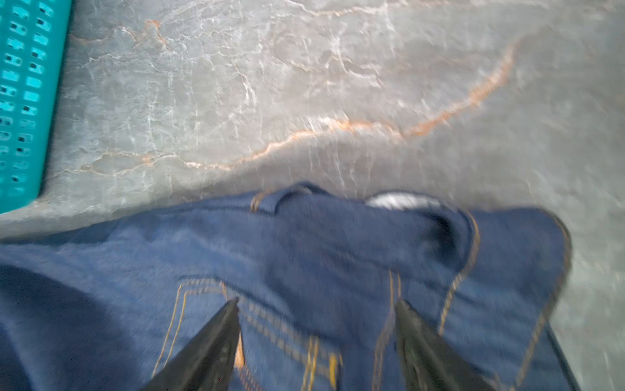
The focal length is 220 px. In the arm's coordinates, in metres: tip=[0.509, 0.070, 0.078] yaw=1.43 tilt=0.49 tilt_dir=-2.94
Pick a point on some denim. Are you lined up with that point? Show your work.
Denim: pixel (111, 291)
Going straight down, the gripper lands at: (326, 266)
Error right in the image ~ -0.168 m
Error up in the image ~ -0.023 m
Image right, in the arm's axes = (cos(yaw), sin(yaw)) = (cos(1.43), sin(1.43)) = (0.140, 0.990)
Image up, in the arm's axes = (-sin(yaw), cos(yaw)) = (-0.990, 0.140)
Move = error right * image right + error up * image up = -0.168 * (0.140, 0.990) + (-0.023) * (-0.990, 0.140) = (-0.001, -0.170) m
New position = tip + move = (0.509, 0.070) + (-0.001, -0.170) = (0.508, -0.100) m
Length of the move = sqrt((-0.001)**2 + (-0.170)**2) = 0.170 m
Lined up (within 0.02 m)? 0.170 >= 0.02, so no
